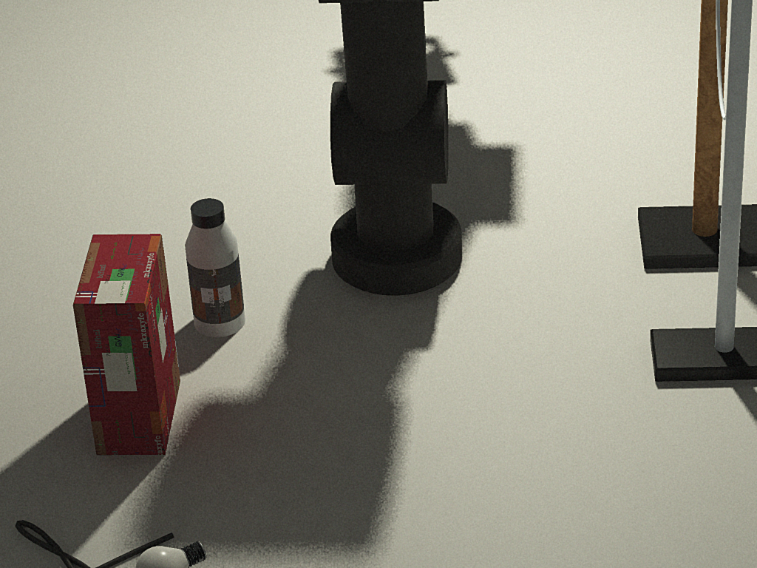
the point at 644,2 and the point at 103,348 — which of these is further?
the point at 644,2

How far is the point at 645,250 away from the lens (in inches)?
82.02

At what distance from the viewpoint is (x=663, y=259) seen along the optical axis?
207.4 cm

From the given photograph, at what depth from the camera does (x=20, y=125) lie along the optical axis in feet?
7.739

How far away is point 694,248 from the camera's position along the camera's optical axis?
208.0cm

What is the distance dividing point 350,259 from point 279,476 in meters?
0.280

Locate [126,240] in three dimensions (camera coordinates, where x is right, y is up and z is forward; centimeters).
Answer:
(-21.5, 3.7, 187.6)

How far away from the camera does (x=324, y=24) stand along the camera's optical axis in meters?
2.512

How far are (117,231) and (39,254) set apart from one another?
81 mm

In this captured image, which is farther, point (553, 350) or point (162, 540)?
point (553, 350)

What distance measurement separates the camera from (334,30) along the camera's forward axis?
8.194 ft

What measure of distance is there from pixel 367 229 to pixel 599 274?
0.730 ft

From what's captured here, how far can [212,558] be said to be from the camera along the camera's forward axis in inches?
70.10

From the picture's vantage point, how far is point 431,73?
2407mm

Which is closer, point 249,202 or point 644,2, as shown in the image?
point 249,202

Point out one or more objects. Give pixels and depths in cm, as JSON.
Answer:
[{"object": "bulb", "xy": [172, 557], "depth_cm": 173.5}, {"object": "box", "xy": [127, 344], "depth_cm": 182.4}]

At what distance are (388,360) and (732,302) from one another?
311 mm

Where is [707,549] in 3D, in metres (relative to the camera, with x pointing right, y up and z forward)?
(0.262, -0.212, 1.760)
